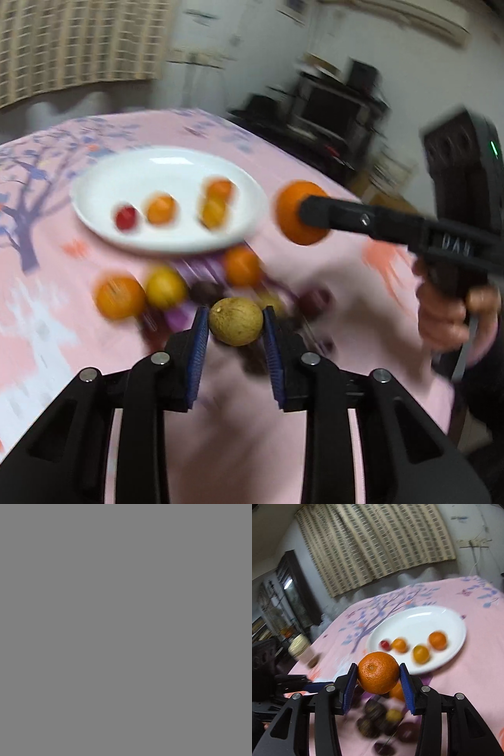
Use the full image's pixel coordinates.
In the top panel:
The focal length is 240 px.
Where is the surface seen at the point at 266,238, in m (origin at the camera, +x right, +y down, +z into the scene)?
(0.019, -0.017, 0.306)

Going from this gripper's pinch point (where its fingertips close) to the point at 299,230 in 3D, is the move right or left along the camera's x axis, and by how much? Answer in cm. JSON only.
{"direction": "right", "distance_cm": 4.0}

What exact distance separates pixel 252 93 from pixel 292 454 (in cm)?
164.1

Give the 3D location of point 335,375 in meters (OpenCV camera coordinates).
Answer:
(0.028, 0.040, 0.067)

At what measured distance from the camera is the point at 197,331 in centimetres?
9.5

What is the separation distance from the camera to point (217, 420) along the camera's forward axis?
14.0 cm

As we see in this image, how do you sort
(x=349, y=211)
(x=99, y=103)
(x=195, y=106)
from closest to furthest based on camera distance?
(x=349, y=211)
(x=99, y=103)
(x=195, y=106)

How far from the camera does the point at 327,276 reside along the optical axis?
0.928ft

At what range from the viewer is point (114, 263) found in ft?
0.69

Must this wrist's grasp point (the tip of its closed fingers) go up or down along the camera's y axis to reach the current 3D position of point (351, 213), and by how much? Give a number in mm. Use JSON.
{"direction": "up", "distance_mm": 58}

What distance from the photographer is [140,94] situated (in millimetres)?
864

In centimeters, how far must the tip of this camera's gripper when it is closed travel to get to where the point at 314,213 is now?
7.6

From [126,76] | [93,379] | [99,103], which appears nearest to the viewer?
[93,379]

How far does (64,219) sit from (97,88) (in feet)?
3.02

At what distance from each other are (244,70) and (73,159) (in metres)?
1.26

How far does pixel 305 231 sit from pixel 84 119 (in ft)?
2.15

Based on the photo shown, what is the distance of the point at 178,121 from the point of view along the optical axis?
1.911 ft

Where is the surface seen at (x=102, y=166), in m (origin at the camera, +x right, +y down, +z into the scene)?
(-0.220, -0.130, 0.287)

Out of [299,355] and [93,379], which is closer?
[93,379]

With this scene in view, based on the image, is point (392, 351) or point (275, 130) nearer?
point (392, 351)

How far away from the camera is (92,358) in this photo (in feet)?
0.46

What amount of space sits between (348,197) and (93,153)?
521 mm

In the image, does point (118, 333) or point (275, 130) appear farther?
point (275, 130)

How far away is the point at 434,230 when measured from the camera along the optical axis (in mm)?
94

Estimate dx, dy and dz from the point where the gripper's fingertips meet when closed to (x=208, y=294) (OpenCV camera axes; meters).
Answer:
(-0.026, -0.001, 0.065)

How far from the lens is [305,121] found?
4.695ft

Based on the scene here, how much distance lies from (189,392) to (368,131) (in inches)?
58.67
